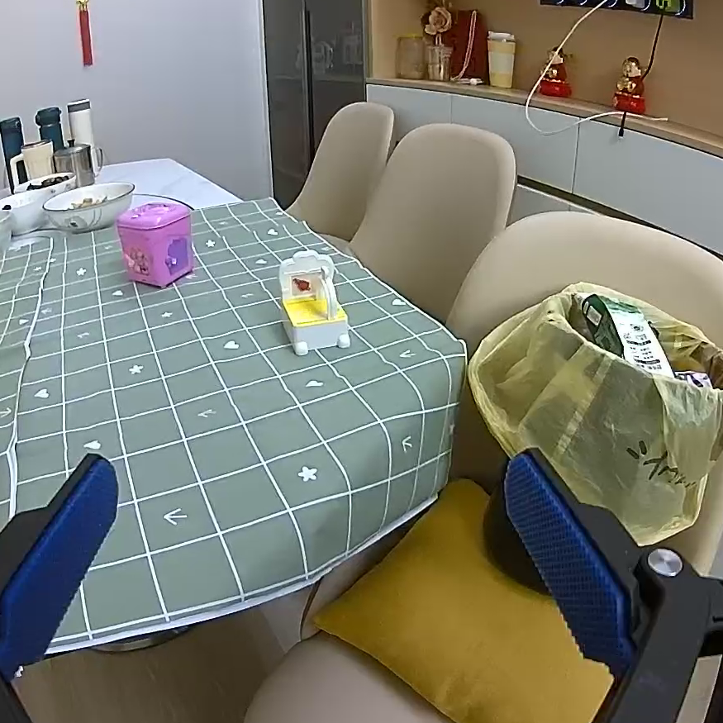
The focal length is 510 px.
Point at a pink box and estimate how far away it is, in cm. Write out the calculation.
Position in the image: (155, 245)
Edges: (151, 202), (158, 285)
Apparent size = sqrt((158 - 151)^2 + (285 - 202)^2) = 83 px
Physical size ≈ 10.6 cm
Depth = focal length * physical size / apparent size = 510 * 10.6 / 83 = 65.1 cm
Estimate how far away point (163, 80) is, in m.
2.014
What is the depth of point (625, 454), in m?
0.330
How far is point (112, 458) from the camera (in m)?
0.374
